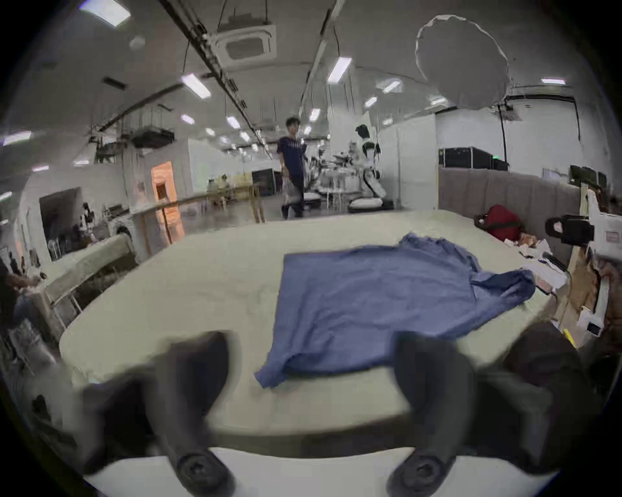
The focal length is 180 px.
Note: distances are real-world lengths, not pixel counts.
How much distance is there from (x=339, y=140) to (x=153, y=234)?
18.598 ft

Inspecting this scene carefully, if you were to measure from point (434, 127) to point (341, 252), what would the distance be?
2.939m

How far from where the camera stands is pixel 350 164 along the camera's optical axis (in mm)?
2375

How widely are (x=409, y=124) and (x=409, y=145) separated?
415 mm

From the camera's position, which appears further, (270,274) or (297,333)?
(270,274)

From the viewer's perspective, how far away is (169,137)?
4601 millimetres

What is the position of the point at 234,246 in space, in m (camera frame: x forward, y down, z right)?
(0.822, -0.011, -0.365)

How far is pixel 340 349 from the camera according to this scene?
270mm

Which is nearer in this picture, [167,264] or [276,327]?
[276,327]

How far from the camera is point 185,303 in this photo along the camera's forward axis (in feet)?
1.351

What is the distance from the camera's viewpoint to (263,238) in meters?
0.888

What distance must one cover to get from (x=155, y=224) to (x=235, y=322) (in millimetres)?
2789

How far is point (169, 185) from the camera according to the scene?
555.1cm

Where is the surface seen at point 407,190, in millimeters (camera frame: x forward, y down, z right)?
(3087, -1116, 1817)

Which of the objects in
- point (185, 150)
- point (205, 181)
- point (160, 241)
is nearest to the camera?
point (160, 241)

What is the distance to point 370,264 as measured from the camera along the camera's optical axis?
53.5cm

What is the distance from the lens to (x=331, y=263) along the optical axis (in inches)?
22.07

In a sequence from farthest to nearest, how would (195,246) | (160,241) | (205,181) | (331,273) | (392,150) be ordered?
(205,181) → (392,150) → (160,241) → (195,246) → (331,273)

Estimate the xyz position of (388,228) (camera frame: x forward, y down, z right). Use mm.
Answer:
(874, -102, 387)

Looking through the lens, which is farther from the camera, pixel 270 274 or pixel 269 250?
pixel 269 250

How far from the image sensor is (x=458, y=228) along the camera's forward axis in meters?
0.791

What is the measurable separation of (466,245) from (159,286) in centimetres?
120.1

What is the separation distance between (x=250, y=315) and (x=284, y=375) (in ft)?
0.545
